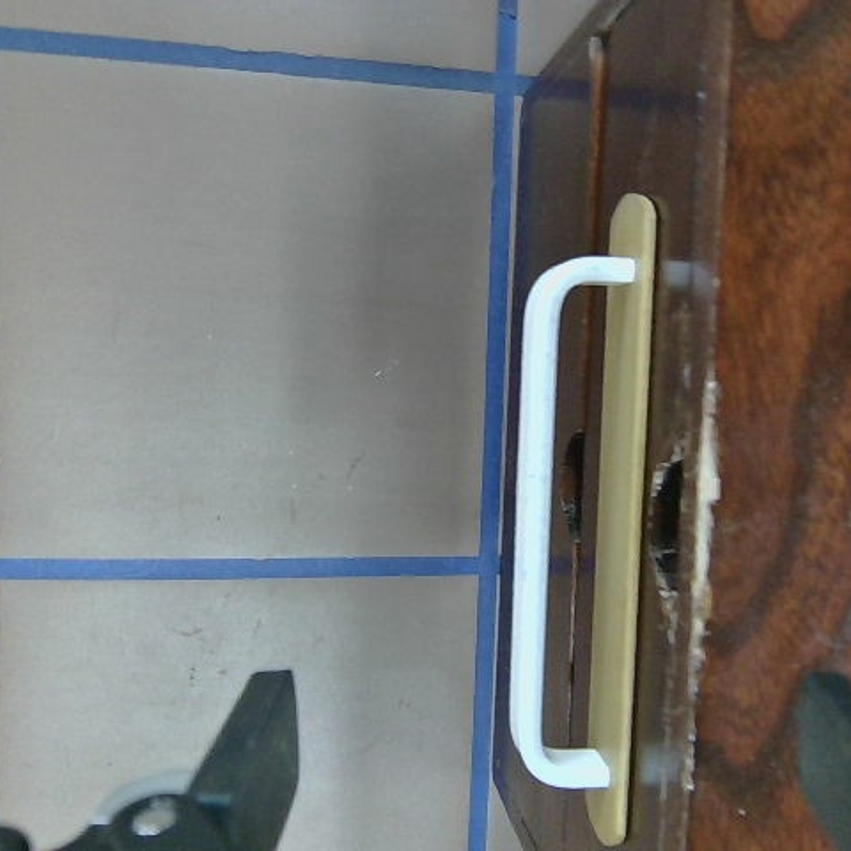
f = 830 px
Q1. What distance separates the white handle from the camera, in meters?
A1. 0.258

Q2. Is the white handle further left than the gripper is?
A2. no

